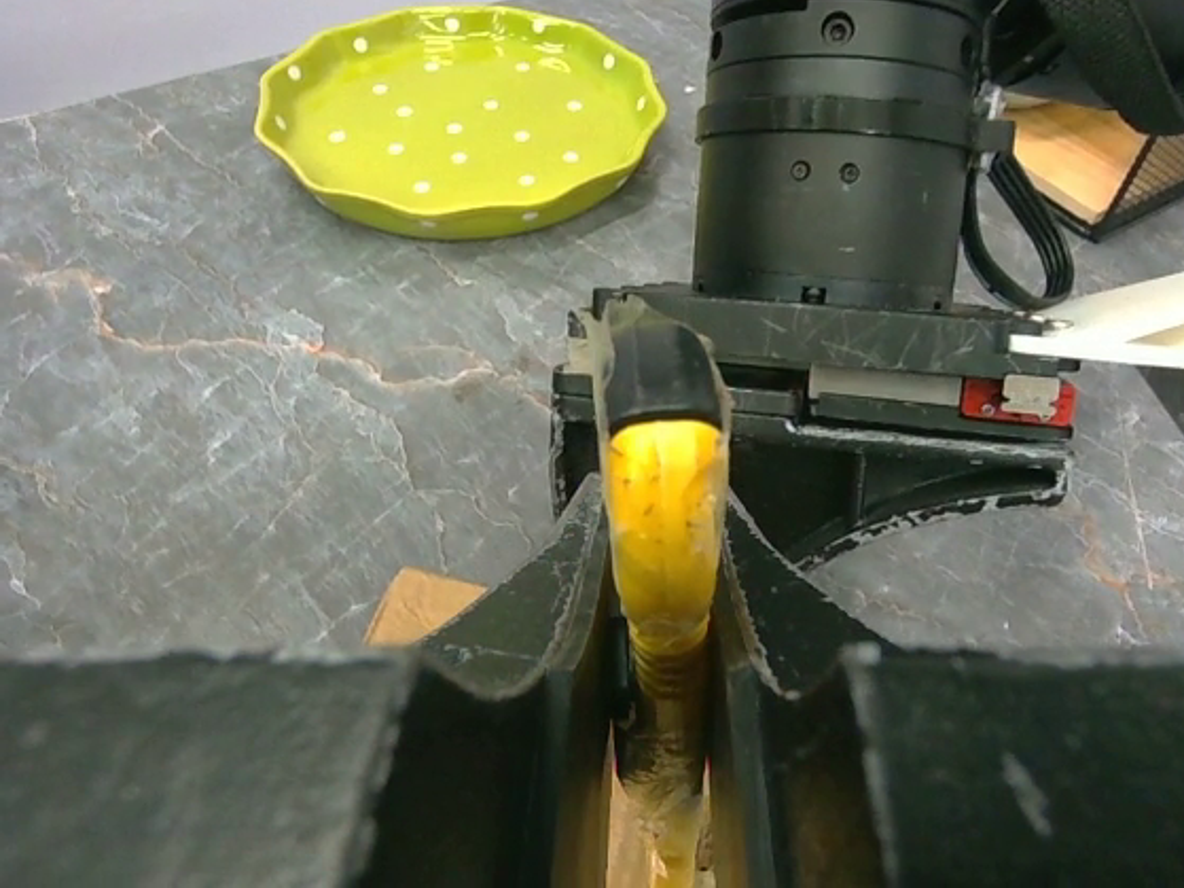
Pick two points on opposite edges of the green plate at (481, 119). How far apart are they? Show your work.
True size ≈ 18.8 cm
Edges: (257, 122), (661, 122)
Size in pixels = 661 − 257 = 404 px
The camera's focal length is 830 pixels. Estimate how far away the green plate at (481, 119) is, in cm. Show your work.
Distance from the camera = focal length × true size / size in pixels = 830 × 18.8 / 404 = 38.6 cm
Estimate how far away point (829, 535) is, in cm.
16.6
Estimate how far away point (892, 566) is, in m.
0.277
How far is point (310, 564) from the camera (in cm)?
26.1
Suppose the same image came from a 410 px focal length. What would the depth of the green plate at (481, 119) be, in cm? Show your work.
Distance from the camera = focal length × true size / size in pixels = 410 × 18.8 / 404 = 19.1 cm
